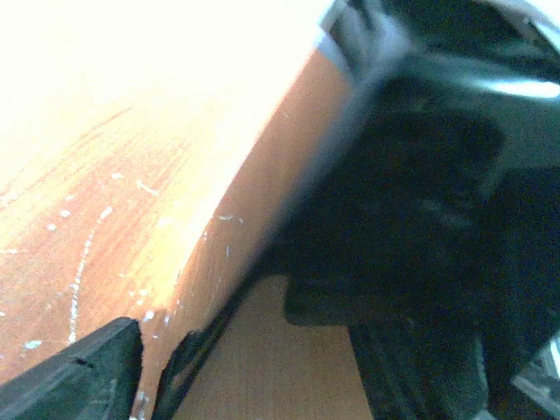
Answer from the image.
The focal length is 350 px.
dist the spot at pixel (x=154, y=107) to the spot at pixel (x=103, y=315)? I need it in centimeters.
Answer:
19.8 cm
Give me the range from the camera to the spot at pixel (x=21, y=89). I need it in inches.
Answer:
11.3 in
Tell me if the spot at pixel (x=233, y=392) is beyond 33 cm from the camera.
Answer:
no
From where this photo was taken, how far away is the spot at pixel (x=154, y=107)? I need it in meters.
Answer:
0.321 m
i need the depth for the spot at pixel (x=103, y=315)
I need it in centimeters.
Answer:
19.6 cm
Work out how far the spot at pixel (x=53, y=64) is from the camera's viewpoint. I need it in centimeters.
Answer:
32.0 cm
